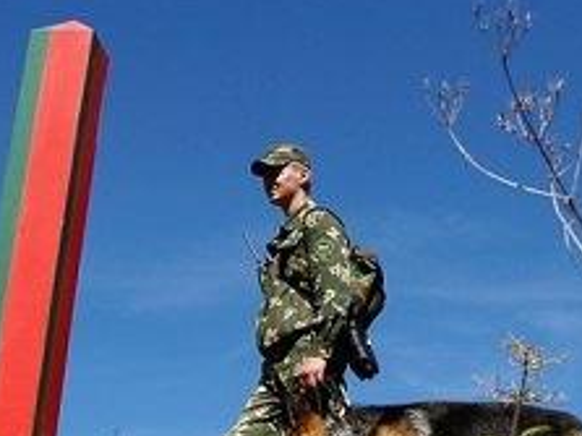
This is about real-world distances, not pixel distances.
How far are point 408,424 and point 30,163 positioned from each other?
2.55 m

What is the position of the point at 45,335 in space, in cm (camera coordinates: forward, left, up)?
(859, 130, -63)

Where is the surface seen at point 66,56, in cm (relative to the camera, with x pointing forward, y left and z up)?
(912, 126, 91)

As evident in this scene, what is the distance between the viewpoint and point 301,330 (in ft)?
27.6

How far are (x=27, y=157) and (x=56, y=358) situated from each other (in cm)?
114

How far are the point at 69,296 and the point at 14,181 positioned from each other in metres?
0.71

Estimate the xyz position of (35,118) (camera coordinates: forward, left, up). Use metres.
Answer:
(9.05, 1.42, 0.55)

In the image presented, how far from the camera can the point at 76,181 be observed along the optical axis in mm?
9015

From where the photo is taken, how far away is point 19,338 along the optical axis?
8624 millimetres

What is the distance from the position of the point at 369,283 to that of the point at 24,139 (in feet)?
6.85

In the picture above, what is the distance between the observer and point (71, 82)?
29.7 feet

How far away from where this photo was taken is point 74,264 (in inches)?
355

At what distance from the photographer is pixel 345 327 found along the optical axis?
27.8ft

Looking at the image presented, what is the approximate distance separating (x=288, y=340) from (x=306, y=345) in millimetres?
129

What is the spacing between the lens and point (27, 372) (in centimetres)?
855

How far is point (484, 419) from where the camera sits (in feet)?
28.6

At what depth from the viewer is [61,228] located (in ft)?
28.9

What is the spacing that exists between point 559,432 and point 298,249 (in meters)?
1.76
